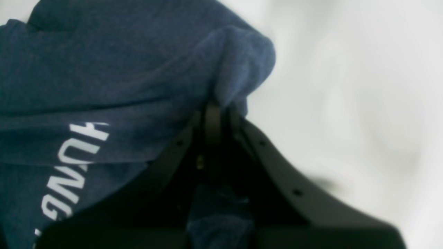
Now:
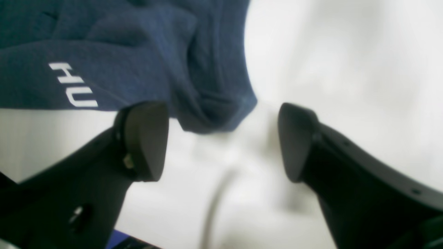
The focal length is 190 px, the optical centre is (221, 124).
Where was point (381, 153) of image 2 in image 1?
out of view
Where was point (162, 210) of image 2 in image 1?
out of view
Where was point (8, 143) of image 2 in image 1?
out of view
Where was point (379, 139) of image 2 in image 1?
out of view
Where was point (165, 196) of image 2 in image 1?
out of view
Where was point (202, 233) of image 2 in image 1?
out of view
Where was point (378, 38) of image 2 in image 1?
out of view
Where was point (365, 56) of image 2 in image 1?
out of view
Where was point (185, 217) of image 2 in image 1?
out of view
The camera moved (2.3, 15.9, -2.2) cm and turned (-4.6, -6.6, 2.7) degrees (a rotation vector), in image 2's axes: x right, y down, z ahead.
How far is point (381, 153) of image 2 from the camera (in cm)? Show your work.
In image 1: out of view, so can't triangulate
Depth ≈ 13.8 cm
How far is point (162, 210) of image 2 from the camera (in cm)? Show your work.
In image 1: out of view, so can't triangulate
Depth ≈ 20.2 cm
